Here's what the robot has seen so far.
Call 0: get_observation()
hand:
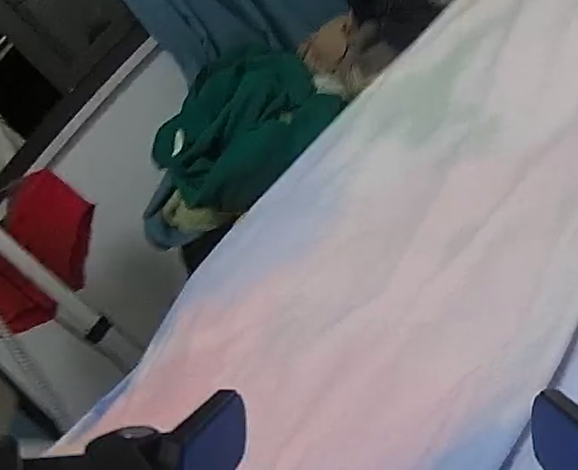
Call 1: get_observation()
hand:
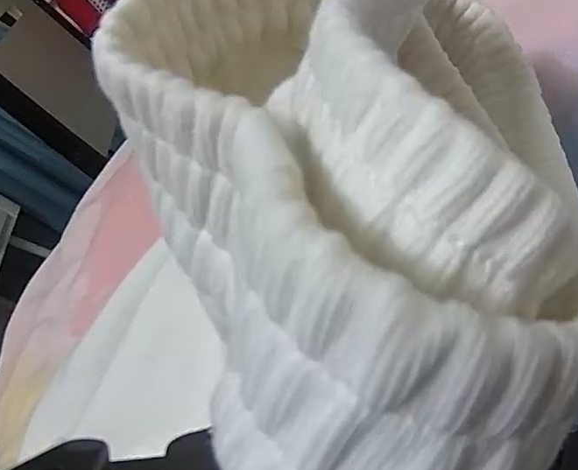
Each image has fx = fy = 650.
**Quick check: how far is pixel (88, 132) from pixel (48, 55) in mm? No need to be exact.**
209 mm.

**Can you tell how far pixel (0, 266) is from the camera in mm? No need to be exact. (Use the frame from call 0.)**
1274 mm.

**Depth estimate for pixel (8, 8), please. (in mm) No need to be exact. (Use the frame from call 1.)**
1137 mm.

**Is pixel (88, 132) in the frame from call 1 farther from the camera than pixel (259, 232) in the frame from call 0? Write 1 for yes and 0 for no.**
1

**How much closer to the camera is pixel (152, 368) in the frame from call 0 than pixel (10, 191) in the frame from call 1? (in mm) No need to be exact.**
1355 mm.

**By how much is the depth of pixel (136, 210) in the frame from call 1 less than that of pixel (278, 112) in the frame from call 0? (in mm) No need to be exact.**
818 mm.

